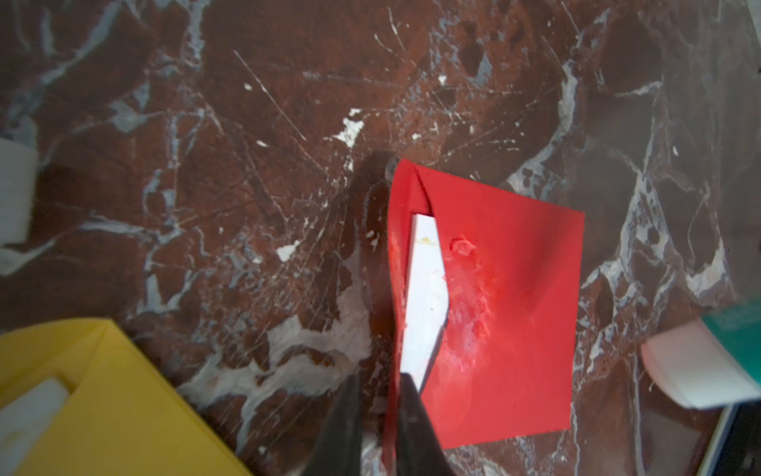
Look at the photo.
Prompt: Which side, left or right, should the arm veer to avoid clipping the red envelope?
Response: Left

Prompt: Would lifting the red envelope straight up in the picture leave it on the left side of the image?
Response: No

